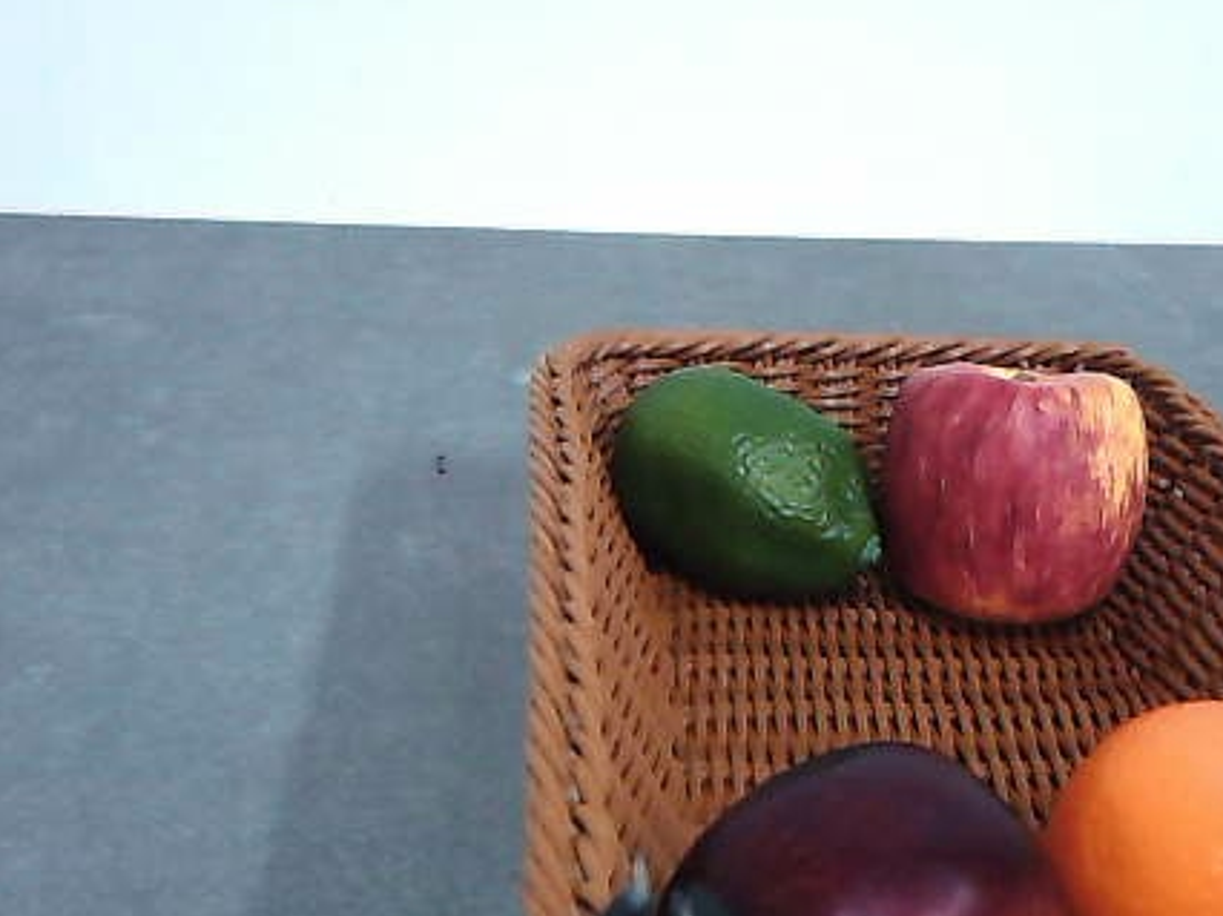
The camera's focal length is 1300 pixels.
<question>How long is the green lime-like fruit at 742,486 from one end to the other? (in cm) A rough figure will do. Return JSON.</question>
<answer>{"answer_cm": 8}</answer>
<question>I need the actual distance from the red apple at 1017,466 to the basket at 673,696, not the on-screen one. (in cm) A rough figure will do. Return JSON.</question>
<answer>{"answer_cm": 11}</answer>
<question>the red apple at 1017,466 broader than 2.8 cm
Return JSON.</question>
<answer>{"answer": true}</answer>
